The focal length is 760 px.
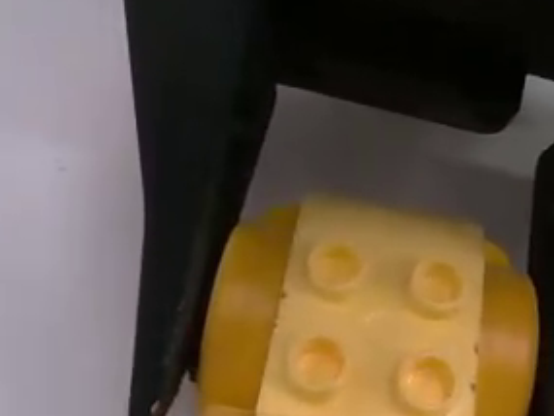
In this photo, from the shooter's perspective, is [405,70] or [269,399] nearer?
[269,399]

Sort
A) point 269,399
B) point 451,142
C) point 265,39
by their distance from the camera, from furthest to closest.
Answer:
point 451,142, point 265,39, point 269,399

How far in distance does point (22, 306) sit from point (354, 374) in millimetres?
77

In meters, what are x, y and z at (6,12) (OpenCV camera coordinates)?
(-0.066, -0.048, 0.197)

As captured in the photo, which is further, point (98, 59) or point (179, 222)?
point (98, 59)

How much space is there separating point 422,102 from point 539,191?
0.03 m

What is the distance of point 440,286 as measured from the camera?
0.382ft

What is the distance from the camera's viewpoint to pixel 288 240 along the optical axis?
0.414 feet

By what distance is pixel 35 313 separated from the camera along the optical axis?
0.509 feet

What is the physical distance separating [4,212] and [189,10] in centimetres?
7.8

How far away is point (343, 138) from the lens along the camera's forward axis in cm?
17.9

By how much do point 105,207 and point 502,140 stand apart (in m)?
0.09

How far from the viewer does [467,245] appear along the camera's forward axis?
0.395 feet

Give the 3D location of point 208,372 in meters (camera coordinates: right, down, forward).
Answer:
(-0.011, 0.027, 0.126)

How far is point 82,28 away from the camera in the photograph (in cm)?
19.5

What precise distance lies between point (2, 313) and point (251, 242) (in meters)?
0.06

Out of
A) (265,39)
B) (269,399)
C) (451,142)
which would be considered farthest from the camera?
(451,142)

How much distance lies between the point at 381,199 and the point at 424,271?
0.06m

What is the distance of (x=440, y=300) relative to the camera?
0.11 meters

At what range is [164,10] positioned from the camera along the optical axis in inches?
4.35

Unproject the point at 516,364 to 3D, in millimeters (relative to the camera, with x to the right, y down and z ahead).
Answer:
(38, 25, 117)

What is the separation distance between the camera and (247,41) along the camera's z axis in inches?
4.43

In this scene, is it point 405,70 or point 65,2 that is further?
point 65,2
